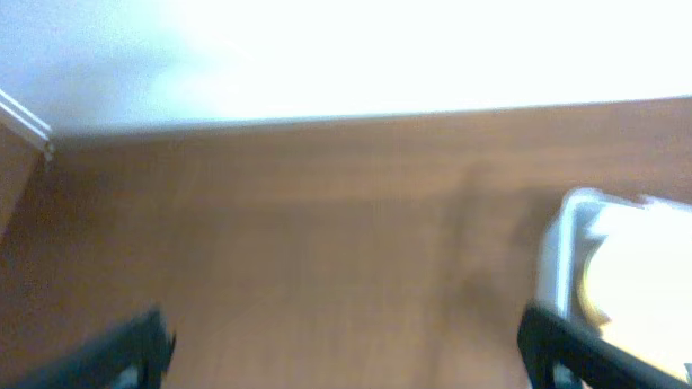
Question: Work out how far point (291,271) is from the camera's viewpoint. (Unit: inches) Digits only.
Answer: 18

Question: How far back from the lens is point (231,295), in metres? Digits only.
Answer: 0.46

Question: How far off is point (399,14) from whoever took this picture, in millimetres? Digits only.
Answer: 412

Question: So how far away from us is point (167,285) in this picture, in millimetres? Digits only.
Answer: 477

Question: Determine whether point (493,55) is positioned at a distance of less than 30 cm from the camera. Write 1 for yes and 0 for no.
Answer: 0

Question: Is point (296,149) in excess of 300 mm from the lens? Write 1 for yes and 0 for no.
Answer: 1

